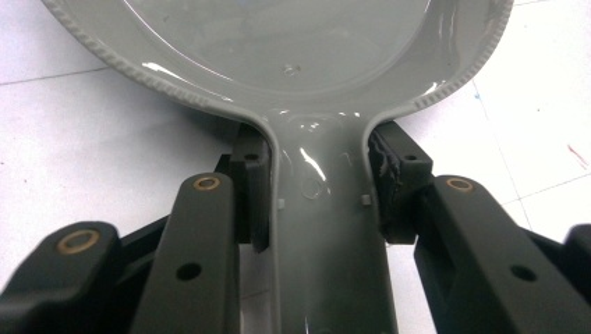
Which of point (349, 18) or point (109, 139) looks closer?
point (109, 139)

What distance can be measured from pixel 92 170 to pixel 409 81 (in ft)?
0.401

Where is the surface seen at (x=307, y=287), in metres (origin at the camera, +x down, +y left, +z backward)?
(0.034, -0.003, -0.085)

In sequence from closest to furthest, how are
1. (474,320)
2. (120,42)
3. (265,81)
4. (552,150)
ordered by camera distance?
(474,320)
(120,42)
(265,81)
(552,150)

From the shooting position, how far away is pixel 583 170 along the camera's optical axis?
0.471 feet

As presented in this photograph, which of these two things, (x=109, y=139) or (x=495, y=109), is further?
(x=495, y=109)

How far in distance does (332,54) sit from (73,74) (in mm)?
102

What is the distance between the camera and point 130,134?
0.371 feet

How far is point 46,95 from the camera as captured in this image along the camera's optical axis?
4.35 inches

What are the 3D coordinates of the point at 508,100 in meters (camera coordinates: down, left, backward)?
(-0.032, -0.101, -0.143)

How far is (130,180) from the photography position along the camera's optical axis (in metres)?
0.109

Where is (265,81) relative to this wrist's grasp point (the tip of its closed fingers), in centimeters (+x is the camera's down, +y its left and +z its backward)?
(-3.0, 1.7, -1.3)

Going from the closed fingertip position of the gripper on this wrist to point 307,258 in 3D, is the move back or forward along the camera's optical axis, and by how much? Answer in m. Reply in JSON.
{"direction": "back", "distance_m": 0.020}

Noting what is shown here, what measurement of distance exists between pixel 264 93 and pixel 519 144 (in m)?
0.120

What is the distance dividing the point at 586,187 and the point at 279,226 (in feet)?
0.496

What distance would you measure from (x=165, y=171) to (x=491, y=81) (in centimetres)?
15.1

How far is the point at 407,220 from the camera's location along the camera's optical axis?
87mm

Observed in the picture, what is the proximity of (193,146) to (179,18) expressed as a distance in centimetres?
5.0

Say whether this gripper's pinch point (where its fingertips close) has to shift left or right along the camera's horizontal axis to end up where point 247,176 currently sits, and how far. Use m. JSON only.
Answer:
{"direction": "left", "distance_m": 0.018}

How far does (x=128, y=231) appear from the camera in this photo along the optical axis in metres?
0.105

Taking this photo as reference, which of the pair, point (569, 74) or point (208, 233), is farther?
point (569, 74)

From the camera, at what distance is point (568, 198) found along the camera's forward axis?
0.139m

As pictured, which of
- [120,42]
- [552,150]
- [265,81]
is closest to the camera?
[120,42]

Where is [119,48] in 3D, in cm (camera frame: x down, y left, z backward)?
(-3.6, 5.3, -9.1)

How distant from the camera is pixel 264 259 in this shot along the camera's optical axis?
103 mm

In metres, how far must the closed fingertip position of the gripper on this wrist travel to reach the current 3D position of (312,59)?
0.045

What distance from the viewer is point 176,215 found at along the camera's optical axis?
0.067 m
